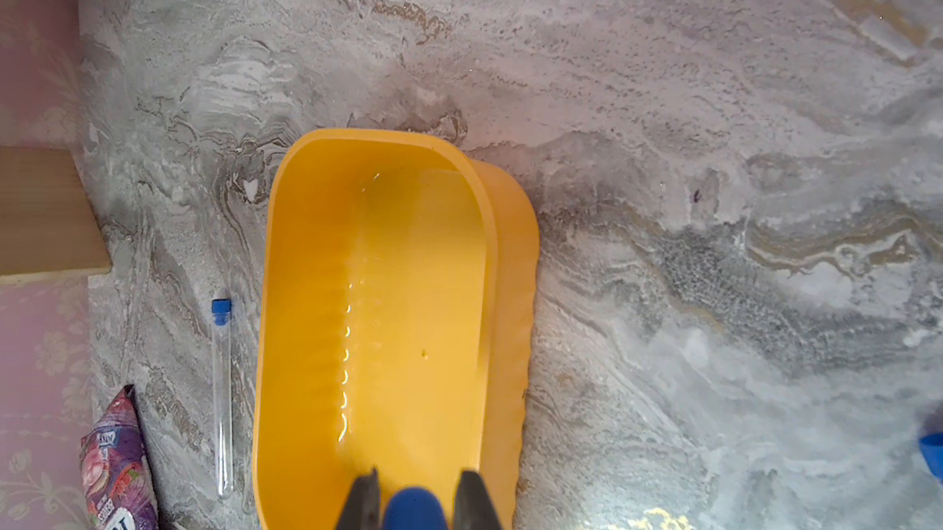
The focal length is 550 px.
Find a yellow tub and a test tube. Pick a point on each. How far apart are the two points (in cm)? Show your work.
Yellow tub: pixel (400, 227), depth ~ 34.6 cm
Test tube: pixel (222, 304), depth ~ 47.6 cm
Difference across the image ~ 17.3 cm
Depth difference = 47.6 - 34.6 = 13.0 cm
Distance = sqrt(difference across the image**2 + depth difference**2) = sqrt(17.3**2 + 13.0**2) = 21.6 cm
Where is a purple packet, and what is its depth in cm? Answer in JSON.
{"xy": [113, 463], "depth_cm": 57.2}
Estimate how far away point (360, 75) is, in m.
0.377
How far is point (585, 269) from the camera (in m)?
0.272
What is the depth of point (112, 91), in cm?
65.8
